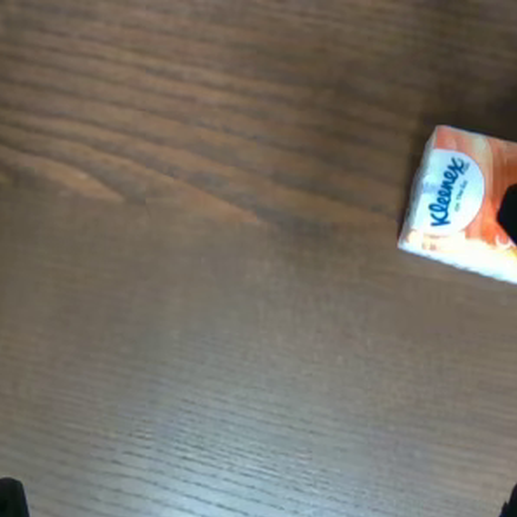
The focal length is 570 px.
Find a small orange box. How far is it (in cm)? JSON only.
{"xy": [474, 163], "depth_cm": 23.1}
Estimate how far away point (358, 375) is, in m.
0.27
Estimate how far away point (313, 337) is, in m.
0.27
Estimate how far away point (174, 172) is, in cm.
27.8
